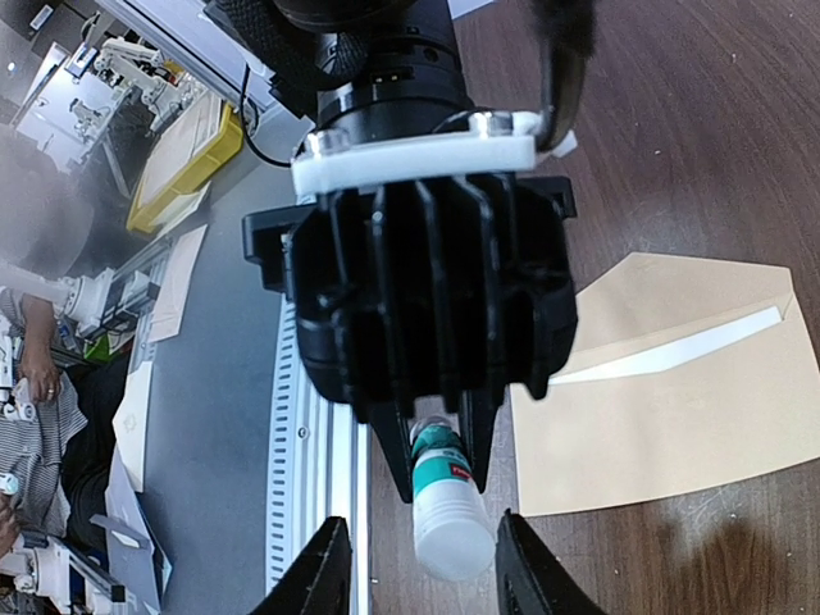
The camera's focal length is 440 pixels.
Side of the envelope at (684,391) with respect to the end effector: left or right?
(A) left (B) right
(B)
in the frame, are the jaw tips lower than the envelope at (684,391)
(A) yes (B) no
(A)
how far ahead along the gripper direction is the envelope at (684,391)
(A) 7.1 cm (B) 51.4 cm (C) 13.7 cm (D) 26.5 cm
(C)
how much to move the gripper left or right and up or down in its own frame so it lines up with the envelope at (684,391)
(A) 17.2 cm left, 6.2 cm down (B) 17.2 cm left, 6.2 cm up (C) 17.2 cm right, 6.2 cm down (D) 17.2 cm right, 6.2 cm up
(C)
